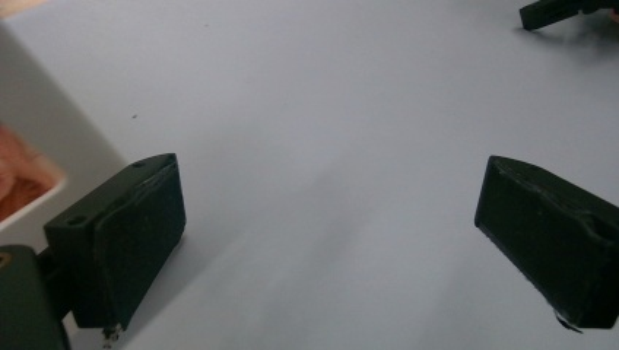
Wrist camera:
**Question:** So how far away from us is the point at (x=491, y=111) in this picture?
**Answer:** ~0.253 meters

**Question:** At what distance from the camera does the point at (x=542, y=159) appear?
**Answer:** ~0.232 meters

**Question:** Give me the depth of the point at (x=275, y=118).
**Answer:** ~0.235 meters

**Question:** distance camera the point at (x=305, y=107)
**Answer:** ~0.243 meters

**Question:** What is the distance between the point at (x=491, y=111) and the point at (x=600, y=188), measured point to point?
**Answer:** ~0.090 meters

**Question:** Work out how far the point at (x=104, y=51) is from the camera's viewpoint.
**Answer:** ~0.263 meters

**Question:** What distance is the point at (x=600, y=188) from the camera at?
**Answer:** ~0.221 meters

